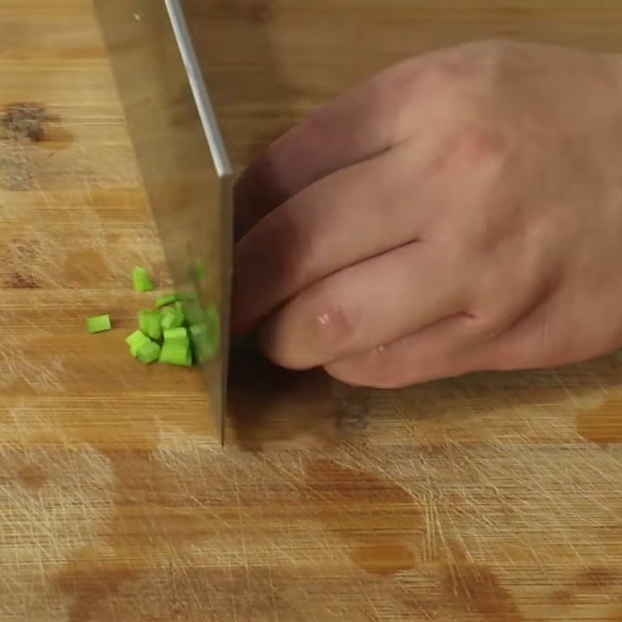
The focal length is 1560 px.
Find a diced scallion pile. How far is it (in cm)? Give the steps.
Pixel: (169, 328)
Endpoints: (88, 319), (217, 340)
Span in the image = √((217 − 88)² + (340 − 319)²) = 131 px
Actual span ≈ 3.1 cm
Distance from the camera = focal length × actual span ÷ span in the image = 1560 × 3.1 ÷ 131 = 36.9 cm
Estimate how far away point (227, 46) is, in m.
0.436
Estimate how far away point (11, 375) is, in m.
0.366
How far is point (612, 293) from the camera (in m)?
0.353
